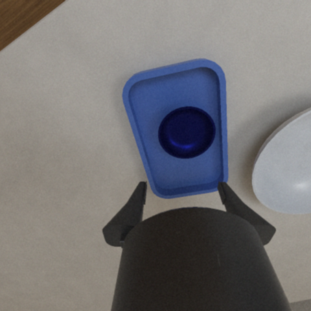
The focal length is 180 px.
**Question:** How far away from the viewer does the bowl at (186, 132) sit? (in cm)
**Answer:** The camera is 26.5 centimetres from the bowl at (186, 132).

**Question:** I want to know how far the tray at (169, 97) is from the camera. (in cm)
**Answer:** About 24.4 centimetres.

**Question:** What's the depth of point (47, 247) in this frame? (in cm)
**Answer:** Roughly 43.9 centimetres.

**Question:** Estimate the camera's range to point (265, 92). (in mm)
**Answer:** Roughly 238 millimetres.

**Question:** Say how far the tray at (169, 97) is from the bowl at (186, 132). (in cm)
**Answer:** I'd say 5.6 centimetres.

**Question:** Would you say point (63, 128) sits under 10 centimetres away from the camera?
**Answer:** no

